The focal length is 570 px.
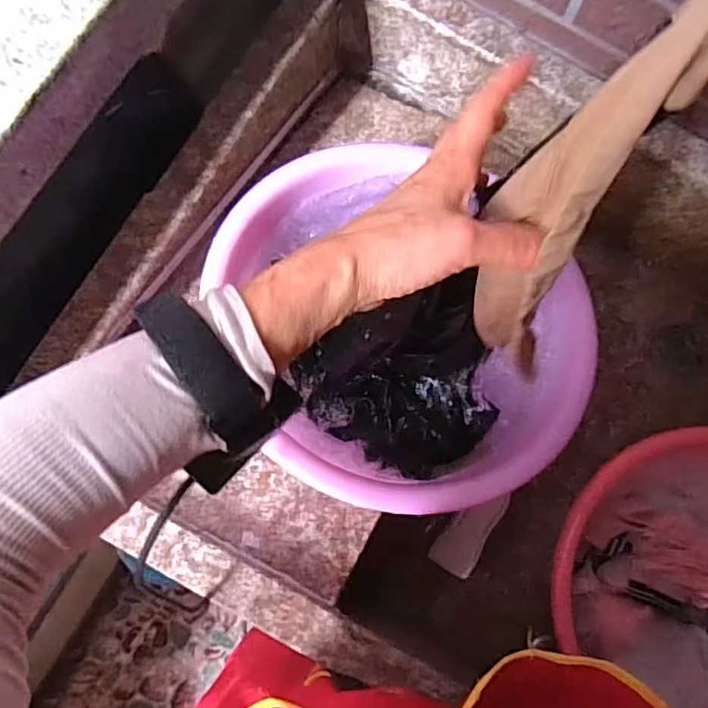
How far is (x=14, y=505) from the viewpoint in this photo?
7.99 inches

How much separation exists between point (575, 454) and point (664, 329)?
0.667 feet

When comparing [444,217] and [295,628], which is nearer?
[444,217]

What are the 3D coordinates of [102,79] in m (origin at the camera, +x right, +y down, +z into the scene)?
(-0.172, -0.187, 0.415)

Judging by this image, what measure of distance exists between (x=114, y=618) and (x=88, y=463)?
1169mm

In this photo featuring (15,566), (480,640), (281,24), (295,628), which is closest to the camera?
(15,566)

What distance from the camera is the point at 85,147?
52.5cm

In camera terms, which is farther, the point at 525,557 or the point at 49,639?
the point at 49,639

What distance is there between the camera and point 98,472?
22.1cm

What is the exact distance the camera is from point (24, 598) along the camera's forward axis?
0.674ft

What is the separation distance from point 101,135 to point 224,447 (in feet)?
1.282

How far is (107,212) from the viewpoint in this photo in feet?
1.852

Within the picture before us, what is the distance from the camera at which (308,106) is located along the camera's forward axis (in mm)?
693

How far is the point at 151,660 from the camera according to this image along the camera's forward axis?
1191 mm

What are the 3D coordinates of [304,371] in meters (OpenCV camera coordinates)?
(-0.043, 0.018, 0.513)

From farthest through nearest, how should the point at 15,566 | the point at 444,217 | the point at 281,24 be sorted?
1. the point at 281,24
2. the point at 444,217
3. the point at 15,566

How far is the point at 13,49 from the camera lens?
1.212ft

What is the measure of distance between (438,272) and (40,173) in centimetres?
29.9

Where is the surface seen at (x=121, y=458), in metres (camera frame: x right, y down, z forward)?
(-0.090, 0.042, 0.226)

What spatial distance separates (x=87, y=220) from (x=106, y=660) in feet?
3.343

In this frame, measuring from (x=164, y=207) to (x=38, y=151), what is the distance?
14.1cm

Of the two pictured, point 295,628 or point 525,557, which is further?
point 525,557

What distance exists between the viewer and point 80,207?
53.9 cm
